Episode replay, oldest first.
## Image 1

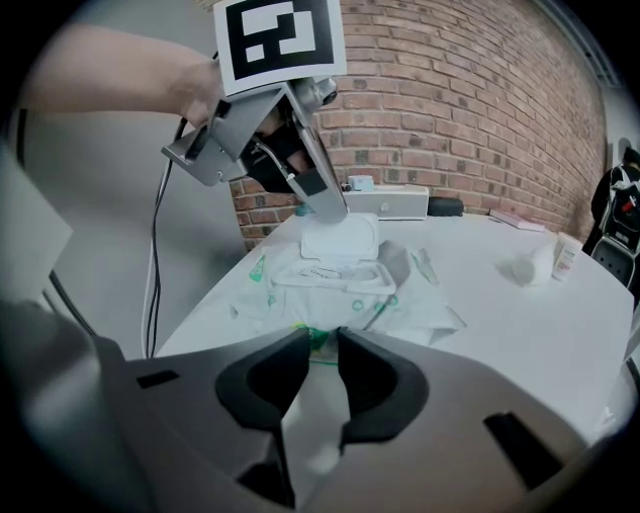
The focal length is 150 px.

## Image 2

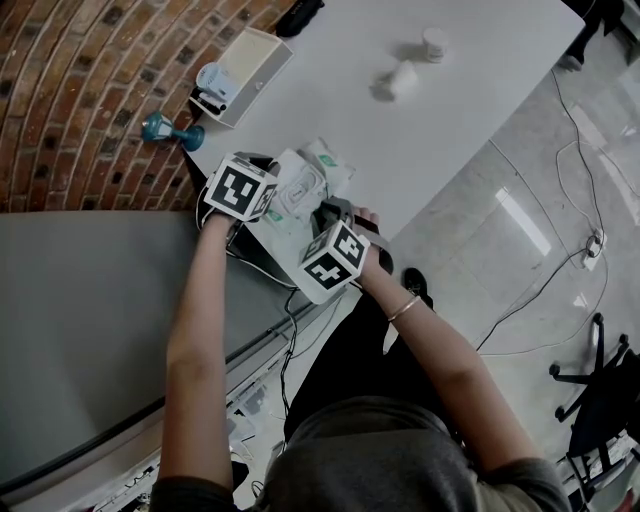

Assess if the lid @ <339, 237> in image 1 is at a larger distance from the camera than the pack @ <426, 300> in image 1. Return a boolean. True
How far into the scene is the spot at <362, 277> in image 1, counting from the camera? 13.6 centimetres
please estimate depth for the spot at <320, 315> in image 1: 11.4 centimetres
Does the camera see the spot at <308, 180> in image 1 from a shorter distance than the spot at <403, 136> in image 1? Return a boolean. True
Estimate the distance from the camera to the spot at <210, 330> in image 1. 12.7 centimetres
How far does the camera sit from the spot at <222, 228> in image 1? 41.1 centimetres
